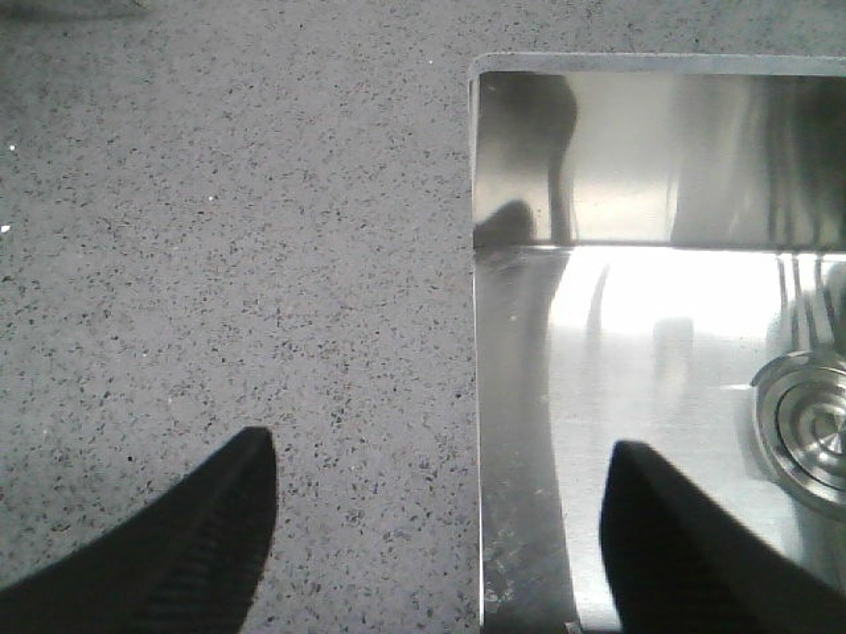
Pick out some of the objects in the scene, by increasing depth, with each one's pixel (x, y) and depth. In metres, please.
- metal sink drain: [801, 396], 0.511 m
- stainless steel sink: [660, 242], 0.565 m

